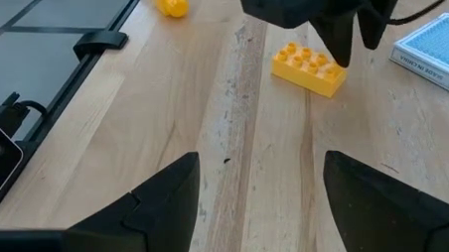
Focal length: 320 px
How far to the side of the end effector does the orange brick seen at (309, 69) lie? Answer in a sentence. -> The sideways correction needed to align the end effector with the orange brick seen at (309, 69) is 2.3 in to the right.
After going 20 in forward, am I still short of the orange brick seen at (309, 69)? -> No.
